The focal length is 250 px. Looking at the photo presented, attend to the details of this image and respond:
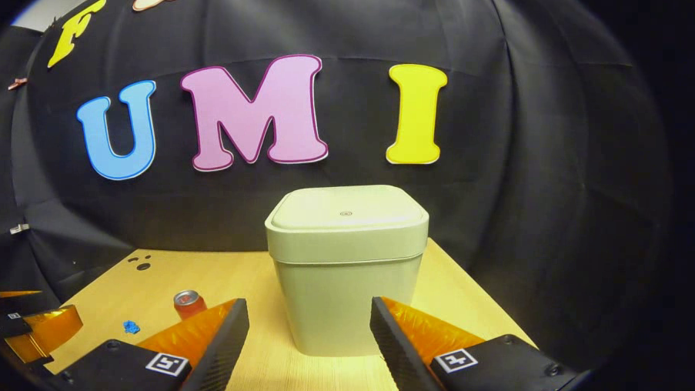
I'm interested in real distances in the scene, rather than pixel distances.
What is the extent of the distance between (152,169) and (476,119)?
92.6 cm

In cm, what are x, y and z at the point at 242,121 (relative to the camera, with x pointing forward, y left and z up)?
(52.3, 24.3, 20.0)

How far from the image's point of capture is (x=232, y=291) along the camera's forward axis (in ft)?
1.709

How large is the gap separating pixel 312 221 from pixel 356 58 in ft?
1.557

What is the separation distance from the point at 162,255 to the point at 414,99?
97.8cm

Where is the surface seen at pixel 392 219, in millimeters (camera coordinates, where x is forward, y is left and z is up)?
(251, -47, -28)

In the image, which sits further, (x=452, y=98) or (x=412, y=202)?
(x=452, y=98)

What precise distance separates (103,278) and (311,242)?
0.829 meters

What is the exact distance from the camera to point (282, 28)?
447mm

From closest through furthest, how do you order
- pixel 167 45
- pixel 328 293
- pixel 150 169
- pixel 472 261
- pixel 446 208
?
pixel 328 293 → pixel 167 45 → pixel 150 169 → pixel 446 208 → pixel 472 261

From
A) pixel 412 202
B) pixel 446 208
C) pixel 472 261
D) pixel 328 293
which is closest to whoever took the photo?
pixel 328 293

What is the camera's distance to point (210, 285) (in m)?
0.539

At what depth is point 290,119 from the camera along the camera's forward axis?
0.541 metres

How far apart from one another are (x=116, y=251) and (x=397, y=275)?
101.9 centimetres

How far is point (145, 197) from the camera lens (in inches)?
22.03

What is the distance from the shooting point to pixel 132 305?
1.270ft

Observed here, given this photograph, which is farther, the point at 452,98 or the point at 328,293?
the point at 452,98

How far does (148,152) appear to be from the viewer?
19.44 inches

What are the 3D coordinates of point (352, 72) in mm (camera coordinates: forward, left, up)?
(518, -24, 326)

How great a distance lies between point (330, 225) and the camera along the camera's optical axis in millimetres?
248

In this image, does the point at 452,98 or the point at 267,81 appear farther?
the point at 452,98

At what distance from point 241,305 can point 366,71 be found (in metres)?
0.581

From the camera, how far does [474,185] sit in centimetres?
69.6
